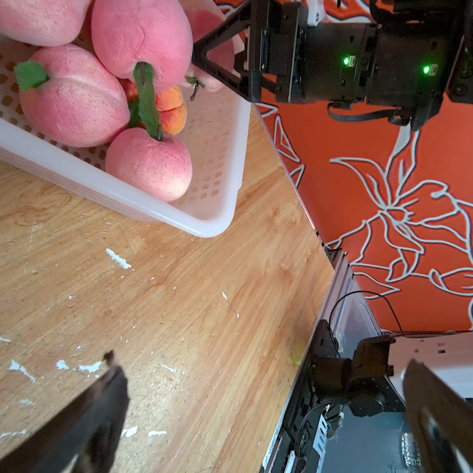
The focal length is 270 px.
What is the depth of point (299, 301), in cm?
47.6
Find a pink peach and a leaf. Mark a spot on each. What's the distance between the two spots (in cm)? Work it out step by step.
Pink peach: pixel (140, 30), depth ≈ 20.1 cm
Leaf: pixel (143, 69), depth ≈ 21.5 cm
Gap in the image plane ≈ 2.1 cm
Depth gap = 21.5 − 20.1 = 1.4 cm
Distance = √(gap in the image plane² + depth gap²) = √(2.1² + 1.4²) = 2.5 cm
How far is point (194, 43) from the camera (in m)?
0.238
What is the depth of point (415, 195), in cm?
54.5
